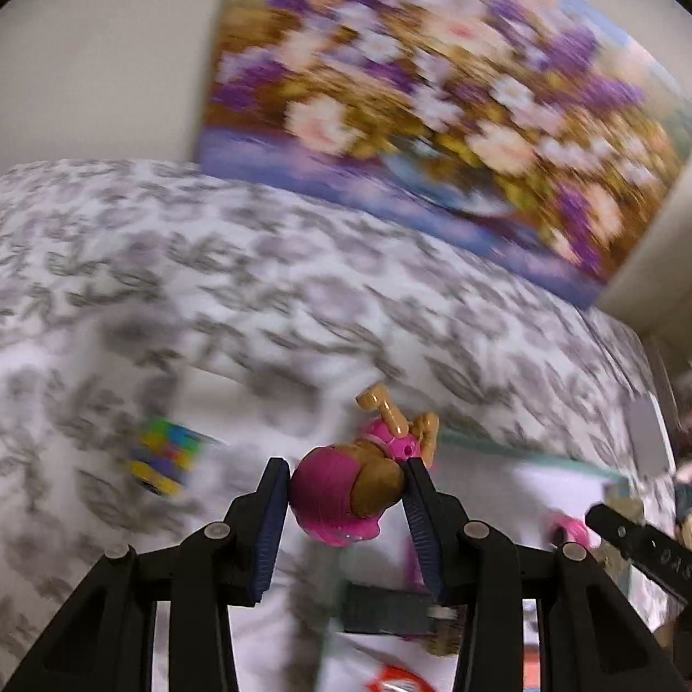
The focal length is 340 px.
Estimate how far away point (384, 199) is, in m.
0.360
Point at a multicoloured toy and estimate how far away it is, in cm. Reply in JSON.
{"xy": [342, 488], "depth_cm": 10.5}
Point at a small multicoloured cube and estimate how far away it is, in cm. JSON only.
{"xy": [170, 448], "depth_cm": 17.5}
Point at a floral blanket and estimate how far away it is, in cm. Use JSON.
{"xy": [56, 316], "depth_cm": 22.4}
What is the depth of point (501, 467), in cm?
25.3
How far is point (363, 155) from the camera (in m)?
0.323
